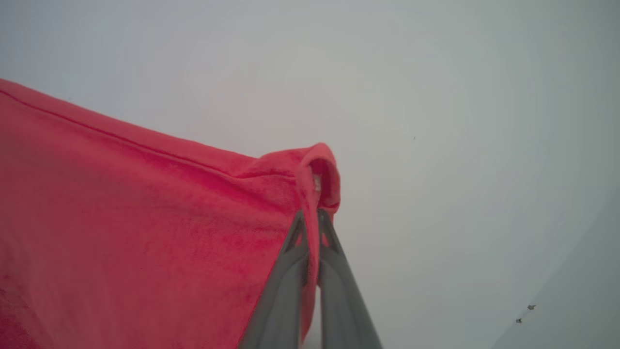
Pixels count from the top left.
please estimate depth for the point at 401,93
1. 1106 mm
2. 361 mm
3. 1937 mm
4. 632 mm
2. 361 mm

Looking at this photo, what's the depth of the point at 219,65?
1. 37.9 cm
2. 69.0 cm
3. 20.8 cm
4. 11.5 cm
1. 37.9 cm

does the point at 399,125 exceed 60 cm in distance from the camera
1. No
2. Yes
1. No

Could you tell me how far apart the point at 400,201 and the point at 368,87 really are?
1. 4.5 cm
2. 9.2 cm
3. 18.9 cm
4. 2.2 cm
3. 18.9 cm

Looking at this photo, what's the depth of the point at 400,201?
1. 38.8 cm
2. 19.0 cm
1. 38.8 cm

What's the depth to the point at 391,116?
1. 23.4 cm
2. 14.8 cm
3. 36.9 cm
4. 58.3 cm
3. 36.9 cm

